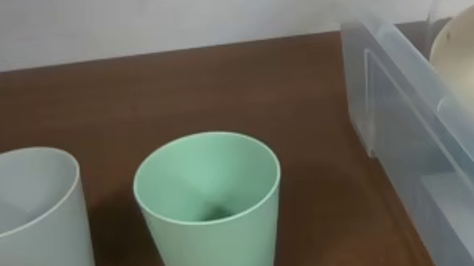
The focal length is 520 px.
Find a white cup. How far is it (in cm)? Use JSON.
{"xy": [7, 214], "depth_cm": 31.1}
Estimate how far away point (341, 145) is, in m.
0.425
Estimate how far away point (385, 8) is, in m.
0.421
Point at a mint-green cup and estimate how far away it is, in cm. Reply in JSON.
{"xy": [209, 177], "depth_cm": 31.4}
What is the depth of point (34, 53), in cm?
61.8
